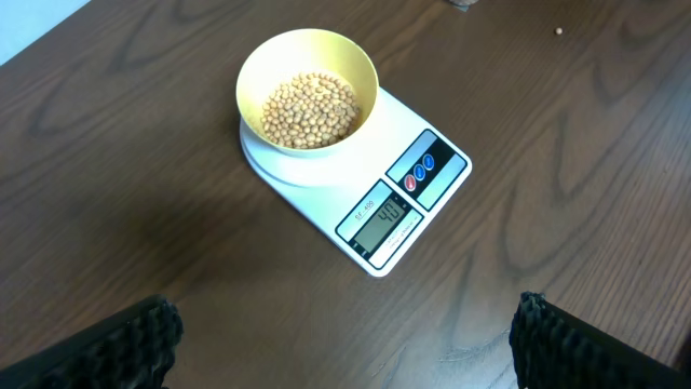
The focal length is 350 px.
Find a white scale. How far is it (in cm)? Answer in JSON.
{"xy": [370, 192], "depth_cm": 32.9}
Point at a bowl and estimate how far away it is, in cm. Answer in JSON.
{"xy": [308, 50], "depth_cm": 32.6}
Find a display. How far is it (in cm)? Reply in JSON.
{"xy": [380, 225], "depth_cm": 32.3}
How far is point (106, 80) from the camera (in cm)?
39.1
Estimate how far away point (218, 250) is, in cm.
33.1
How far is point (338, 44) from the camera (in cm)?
31.3
